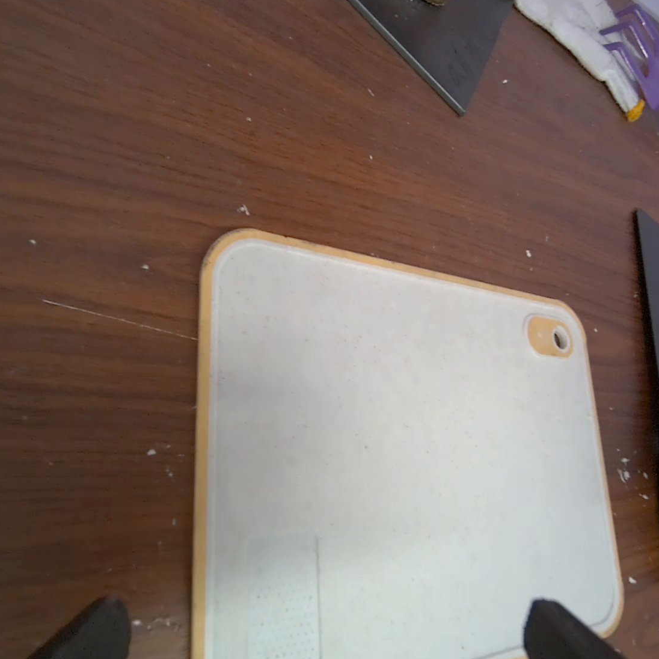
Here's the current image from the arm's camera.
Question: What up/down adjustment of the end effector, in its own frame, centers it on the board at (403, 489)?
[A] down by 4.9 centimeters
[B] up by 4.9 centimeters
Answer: A

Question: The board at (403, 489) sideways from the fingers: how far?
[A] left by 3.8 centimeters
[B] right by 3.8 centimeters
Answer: B

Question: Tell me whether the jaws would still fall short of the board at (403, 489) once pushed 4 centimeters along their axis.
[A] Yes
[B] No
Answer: A

